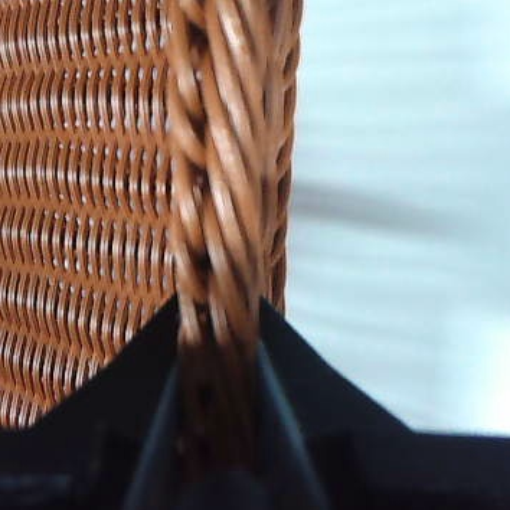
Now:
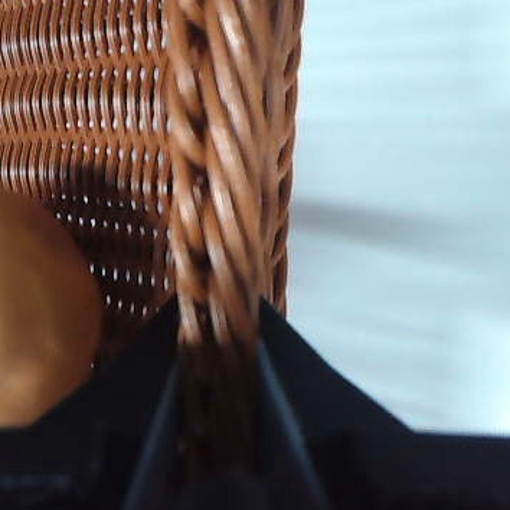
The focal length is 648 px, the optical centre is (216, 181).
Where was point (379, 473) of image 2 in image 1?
on the gripper
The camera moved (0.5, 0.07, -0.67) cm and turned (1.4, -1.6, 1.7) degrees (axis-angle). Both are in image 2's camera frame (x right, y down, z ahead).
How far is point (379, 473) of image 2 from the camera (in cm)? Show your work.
Match in image 1: it moves with the camera, so can't triangulate
Depth ≈ 5.4 cm
